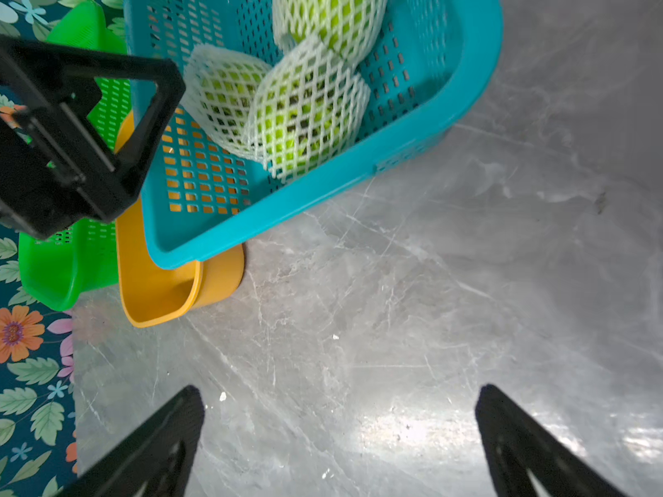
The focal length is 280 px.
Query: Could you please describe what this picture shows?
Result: A robot or hand-held gripper's camera looks over a grey marbled surface with blue, yellow and green plastic baskets, the blue one holding green round items wrapped in white foam netting, beside a dark floral-patterned area.
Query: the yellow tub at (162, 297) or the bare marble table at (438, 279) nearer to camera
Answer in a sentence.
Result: From the camera's viewpoint, the closer of the yellow tub at (162, 297) and the bare marble table at (438, 279) is the bare marble table.
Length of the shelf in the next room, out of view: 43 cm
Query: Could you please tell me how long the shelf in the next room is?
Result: The shelf in the next room is 43 cm long.
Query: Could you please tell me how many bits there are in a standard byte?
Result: Eight bits
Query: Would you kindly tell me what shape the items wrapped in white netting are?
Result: They are roughly round.
